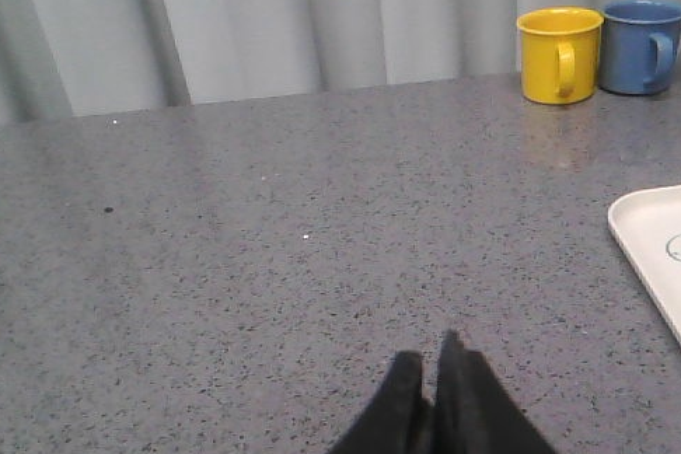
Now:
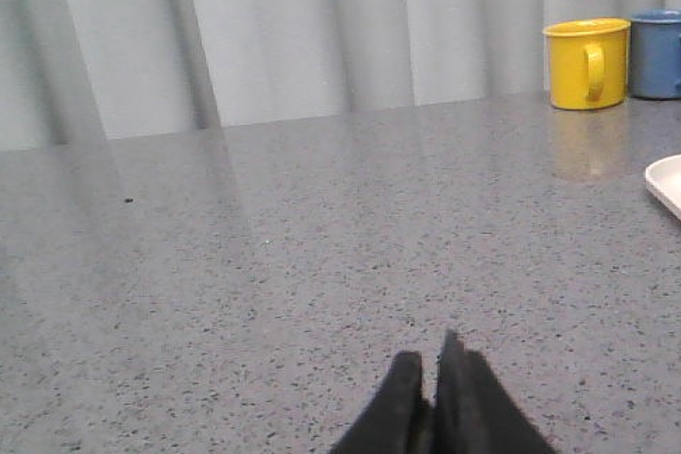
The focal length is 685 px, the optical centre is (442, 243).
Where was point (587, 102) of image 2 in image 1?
[558, 98]
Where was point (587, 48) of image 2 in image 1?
[559, 48]
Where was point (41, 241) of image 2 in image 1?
[28, 264]
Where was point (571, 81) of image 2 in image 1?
[542, 77]
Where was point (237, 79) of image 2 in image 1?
[206, 56]
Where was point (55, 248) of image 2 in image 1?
[44, 275]
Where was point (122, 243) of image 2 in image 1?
[110, 270]
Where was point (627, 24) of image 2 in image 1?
[599, 20]
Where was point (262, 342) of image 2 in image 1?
[257, 411]
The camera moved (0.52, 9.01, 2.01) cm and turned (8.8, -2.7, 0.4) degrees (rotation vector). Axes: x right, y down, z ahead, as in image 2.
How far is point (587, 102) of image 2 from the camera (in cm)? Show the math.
In image 1: (558, 98)
Lens distortion: small
Without the rotation = (558, 98) rotated by (-8.8, 2.7, -0.4) degrees = (588, 204)
Shift in y = 204 - 102 = 102 px
Pixels from centre = 204 - 243 = -39 px
Depth = (focal length × move down - pixels from centre × move ahead) / shift = (685 × 9.01 - (-39) × 2.01) / 102 = (6171.85 - (-78.39)) / 102 = 6250.24 / 102 = 61.3 cm
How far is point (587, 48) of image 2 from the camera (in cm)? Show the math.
In image 1: (559, 48)
Lens distortion: small
Without the rotation = (559, 48) rotated by (-8.8, 2.7, -0.4) degrees = (587, 156)
Shift in y = 156 - 48 = 108 px
Pixels from centre = 156 - 243 = -87 px
Depth = (focal length × move down - pixels from centre × move ahead) / shift = (685 × 9.01 - (-87) × 2.01) / 108 = (6171.85 - (-174.87)) / 108 = 6346.72 / 108 = 58.8 cm
